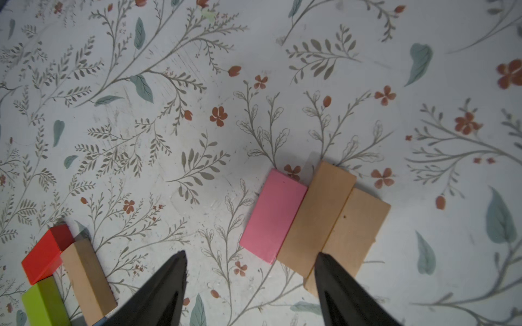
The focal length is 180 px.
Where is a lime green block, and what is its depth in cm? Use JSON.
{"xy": [46, 311], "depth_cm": 19.3}
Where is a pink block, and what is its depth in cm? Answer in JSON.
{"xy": [281, 196], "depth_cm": 13.4}
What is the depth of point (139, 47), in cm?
19.0
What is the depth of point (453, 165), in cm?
11.9
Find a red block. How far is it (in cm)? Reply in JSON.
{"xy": [42, 262], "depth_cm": 19.6}
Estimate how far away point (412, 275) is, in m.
0.123
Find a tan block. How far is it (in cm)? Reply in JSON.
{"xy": [93, 293], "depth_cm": 17.7}
